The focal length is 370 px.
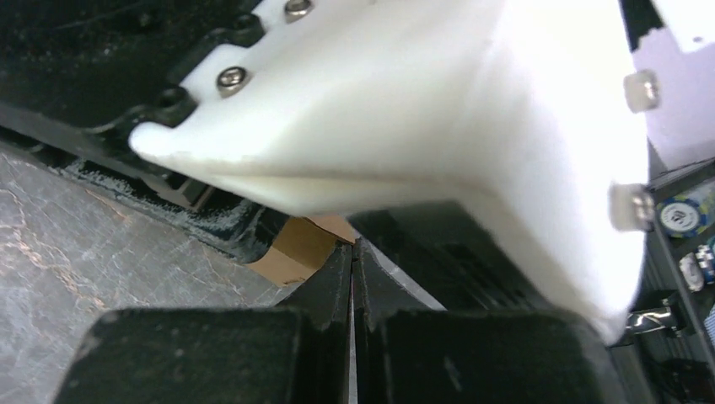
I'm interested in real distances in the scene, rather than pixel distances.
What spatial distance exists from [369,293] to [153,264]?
0.510 ft

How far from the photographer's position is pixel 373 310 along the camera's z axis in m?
0.075

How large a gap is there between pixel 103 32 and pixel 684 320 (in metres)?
0.416

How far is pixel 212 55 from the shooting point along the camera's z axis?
0.061 metres

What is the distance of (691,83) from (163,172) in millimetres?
563

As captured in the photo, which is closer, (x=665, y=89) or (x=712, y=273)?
(x=712, y=273)

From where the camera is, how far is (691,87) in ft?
1.362

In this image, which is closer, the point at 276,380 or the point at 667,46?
the point at 276,380

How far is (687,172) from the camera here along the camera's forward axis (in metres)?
0.369

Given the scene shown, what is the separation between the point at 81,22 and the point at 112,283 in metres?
0.164

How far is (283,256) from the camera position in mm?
151

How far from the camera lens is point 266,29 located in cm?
6.2

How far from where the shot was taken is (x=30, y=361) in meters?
0.165

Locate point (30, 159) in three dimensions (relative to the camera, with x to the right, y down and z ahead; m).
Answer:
(-0.072, -0.010, 0.080)

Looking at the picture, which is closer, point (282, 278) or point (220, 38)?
point (220, 38)

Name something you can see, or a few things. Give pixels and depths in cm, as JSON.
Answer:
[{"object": "paper box", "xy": [299, 246], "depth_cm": 14.8}]

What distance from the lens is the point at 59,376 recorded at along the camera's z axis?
168 millimetres

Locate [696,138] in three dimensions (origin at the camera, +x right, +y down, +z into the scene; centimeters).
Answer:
(41.3, -7.9, 43.8)
